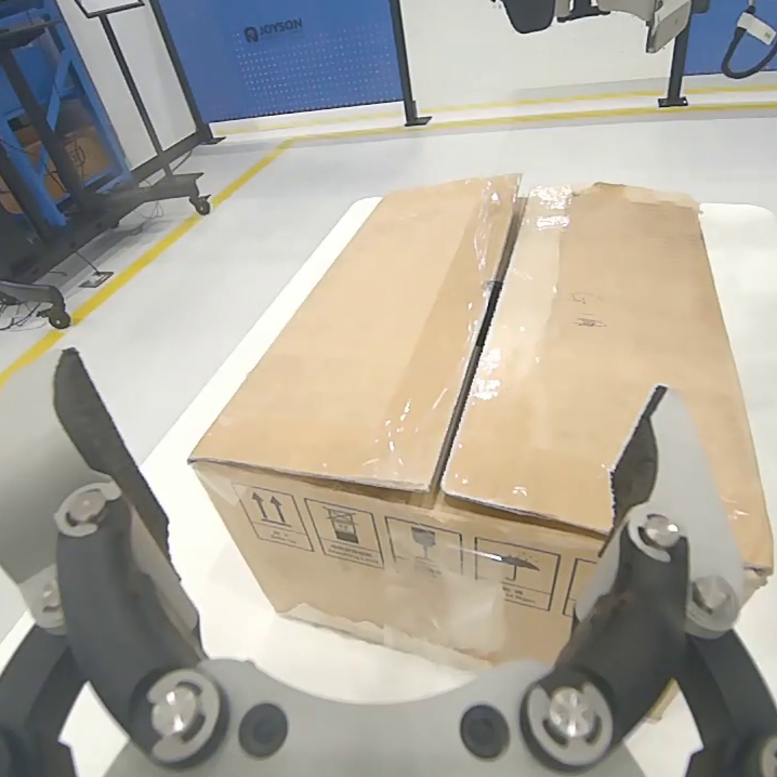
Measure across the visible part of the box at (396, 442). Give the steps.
Real size ≈ 25.8 cm
Edges: (204, 484), (734, 371)
Size in pixels = √((734 - 204)² + (484 - 371)²) = 542 px
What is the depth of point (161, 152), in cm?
301.6
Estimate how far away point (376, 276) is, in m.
0.349
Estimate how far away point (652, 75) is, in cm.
260.2
